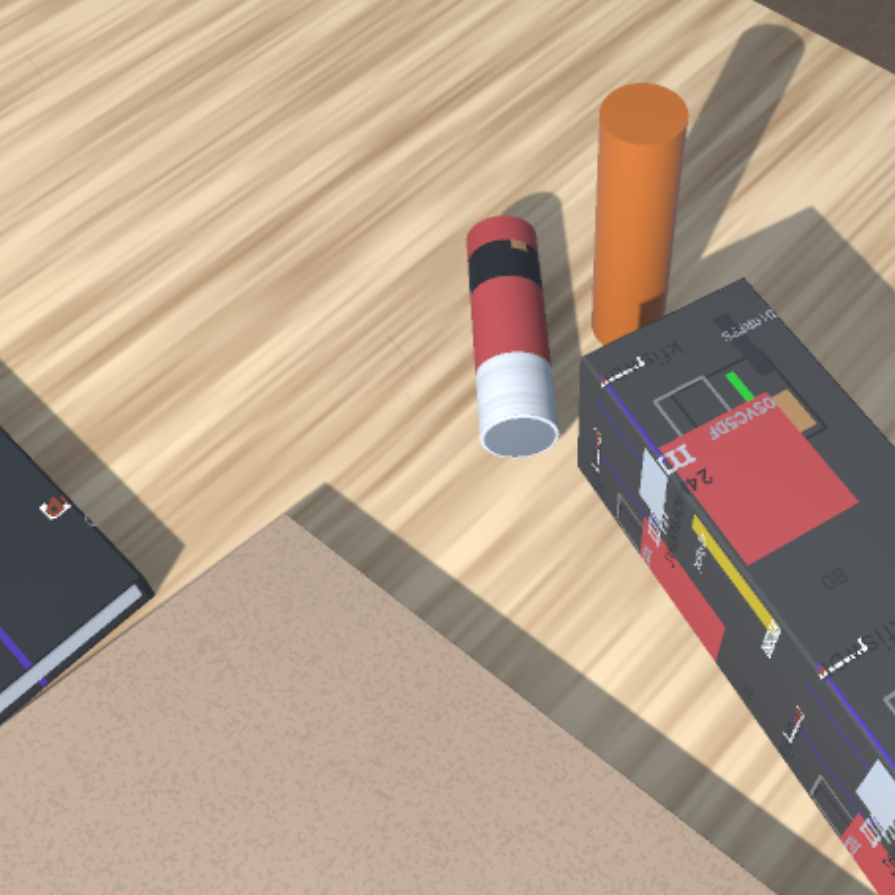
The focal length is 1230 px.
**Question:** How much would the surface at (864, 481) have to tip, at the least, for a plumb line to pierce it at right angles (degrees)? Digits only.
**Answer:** 0

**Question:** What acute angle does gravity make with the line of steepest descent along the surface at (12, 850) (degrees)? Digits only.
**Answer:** 75

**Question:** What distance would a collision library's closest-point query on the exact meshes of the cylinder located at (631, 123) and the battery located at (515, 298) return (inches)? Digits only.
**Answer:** 0.5

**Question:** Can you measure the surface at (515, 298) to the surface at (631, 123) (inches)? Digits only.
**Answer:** 2.7

